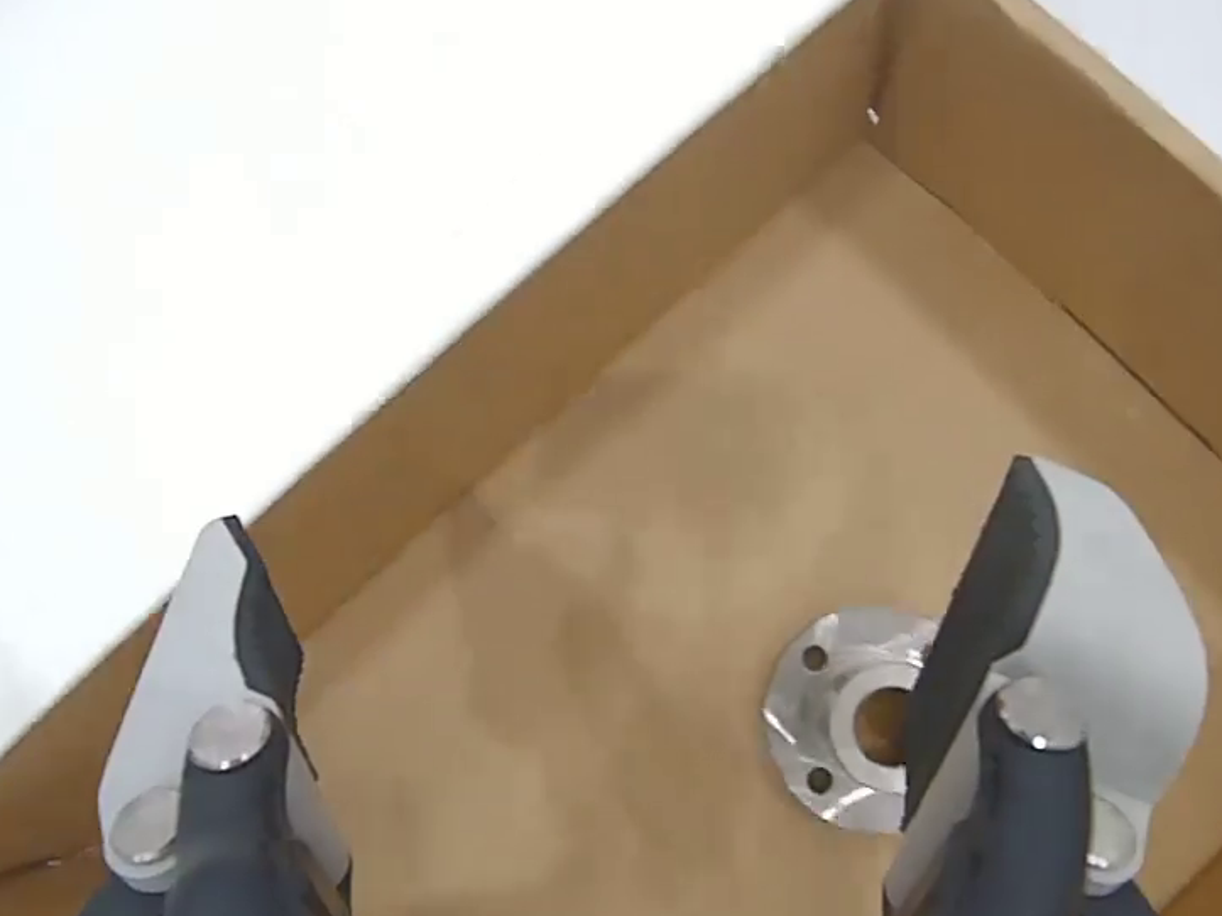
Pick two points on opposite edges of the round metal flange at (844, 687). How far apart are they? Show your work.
True size ≈ 4.9 cm
Endpoints: (822, 817), (859, 609)
Size in the image = √((859 − 822)² + (817 − 609)²) = 211 px
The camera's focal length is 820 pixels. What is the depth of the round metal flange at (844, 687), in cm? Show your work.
Depth = focal length × true size ÷ size in the image = 820 × 4.9 ÷ 211 = 19.0 cm
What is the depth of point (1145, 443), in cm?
20.4
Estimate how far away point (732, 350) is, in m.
0.22
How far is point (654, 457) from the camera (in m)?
0.21
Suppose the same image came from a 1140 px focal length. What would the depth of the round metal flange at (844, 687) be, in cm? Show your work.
Depth = focal length × true size ÷ size in the image = 1140 × 4.9 ÷ 211 = 26.5 cm
